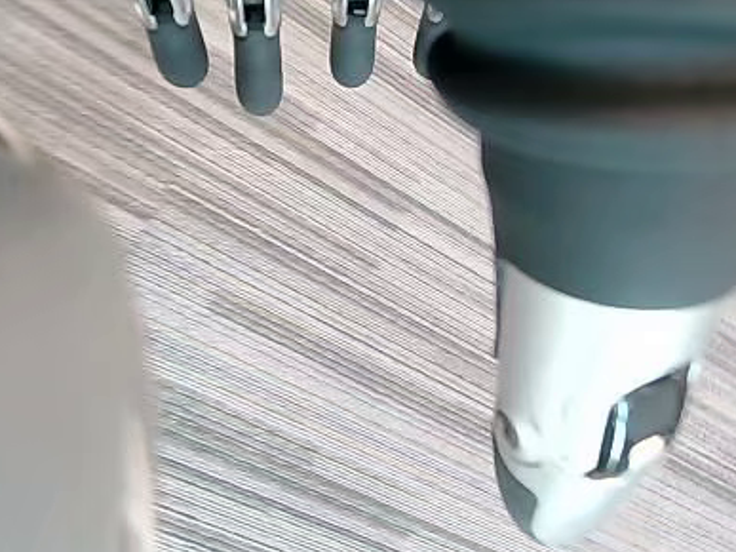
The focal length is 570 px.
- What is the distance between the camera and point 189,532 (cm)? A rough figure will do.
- roughly 54 cm
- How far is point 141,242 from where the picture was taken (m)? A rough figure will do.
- roughly 0.50 m
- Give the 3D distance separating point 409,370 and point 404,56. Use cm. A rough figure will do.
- roughly 34 cm
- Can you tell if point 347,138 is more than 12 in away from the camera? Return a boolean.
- true
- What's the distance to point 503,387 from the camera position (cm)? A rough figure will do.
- roughly 9 cm
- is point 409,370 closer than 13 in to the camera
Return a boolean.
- false
